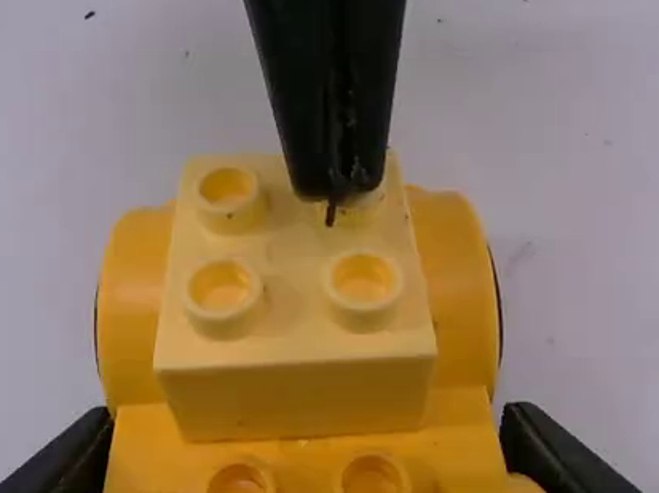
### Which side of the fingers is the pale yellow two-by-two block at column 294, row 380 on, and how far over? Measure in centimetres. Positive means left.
0.3

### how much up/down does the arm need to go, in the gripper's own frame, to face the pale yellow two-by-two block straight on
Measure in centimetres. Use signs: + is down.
-2.1

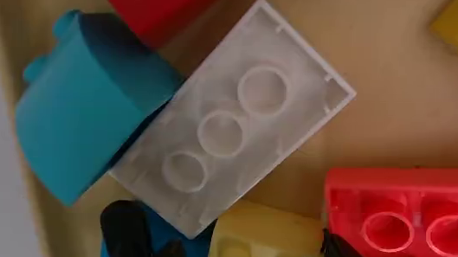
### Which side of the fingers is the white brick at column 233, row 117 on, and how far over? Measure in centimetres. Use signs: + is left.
0.6

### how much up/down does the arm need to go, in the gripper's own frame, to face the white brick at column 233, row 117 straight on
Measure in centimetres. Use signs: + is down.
-3.9

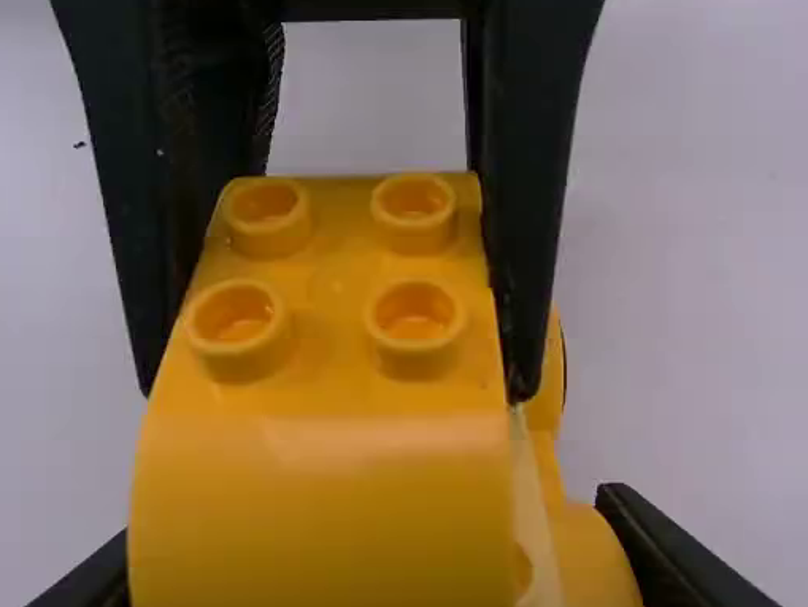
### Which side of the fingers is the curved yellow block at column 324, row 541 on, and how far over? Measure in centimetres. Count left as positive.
0.8

